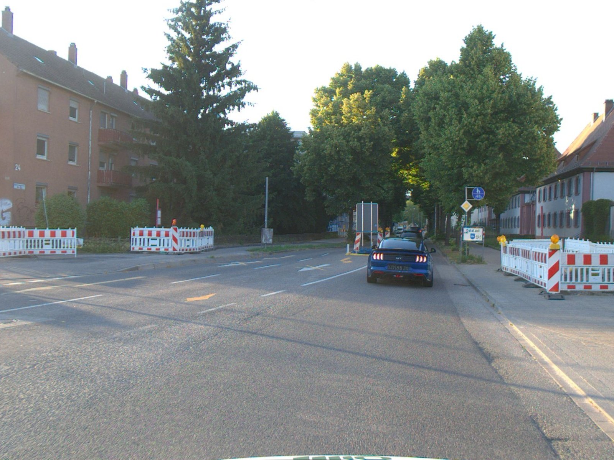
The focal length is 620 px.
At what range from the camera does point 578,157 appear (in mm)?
61630

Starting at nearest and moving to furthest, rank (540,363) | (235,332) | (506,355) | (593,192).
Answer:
(540,363) → (506,355) → (235,332) → (593,192)

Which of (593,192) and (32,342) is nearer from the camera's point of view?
(32,342)

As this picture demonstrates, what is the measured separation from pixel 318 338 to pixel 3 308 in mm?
5830

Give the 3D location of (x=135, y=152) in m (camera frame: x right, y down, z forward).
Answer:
(-11.97, -5.15, 43.23)

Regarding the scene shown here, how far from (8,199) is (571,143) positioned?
212ft

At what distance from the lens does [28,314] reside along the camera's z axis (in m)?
10.1

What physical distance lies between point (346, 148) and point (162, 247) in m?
27.0

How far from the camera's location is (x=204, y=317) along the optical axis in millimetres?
10371

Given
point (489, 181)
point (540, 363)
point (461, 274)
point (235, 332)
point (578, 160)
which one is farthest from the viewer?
point (578, 160)

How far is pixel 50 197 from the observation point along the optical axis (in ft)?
125

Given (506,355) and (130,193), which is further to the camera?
(130,193)

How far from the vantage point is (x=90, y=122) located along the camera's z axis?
4244 cm

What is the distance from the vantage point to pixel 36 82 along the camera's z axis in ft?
119

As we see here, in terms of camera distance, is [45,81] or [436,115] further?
[45,81]

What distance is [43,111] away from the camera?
3725cm

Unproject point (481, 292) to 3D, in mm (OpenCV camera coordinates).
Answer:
(4744, 1627, 16824)

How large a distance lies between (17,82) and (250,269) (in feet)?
71.9

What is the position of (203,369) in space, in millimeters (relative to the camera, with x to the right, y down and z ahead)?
(-1124, 1449, 6745)

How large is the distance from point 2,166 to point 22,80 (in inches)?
188

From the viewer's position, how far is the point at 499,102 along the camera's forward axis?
28.9 metres

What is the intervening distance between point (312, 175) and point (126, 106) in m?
16.0

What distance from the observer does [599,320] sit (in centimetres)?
1134
